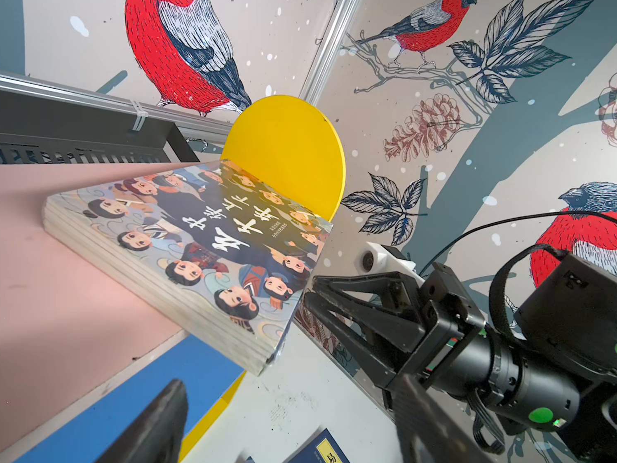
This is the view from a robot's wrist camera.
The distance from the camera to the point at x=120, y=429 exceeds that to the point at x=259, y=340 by 17.1 cm.
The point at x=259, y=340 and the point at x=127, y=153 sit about 41.2 cm from each other.
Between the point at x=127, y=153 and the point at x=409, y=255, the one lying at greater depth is the point at x=409, y=255.
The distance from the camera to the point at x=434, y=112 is 62.7 cm.
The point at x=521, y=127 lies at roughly 55.8 cm from the camera.
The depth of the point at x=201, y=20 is 46.9 cm.
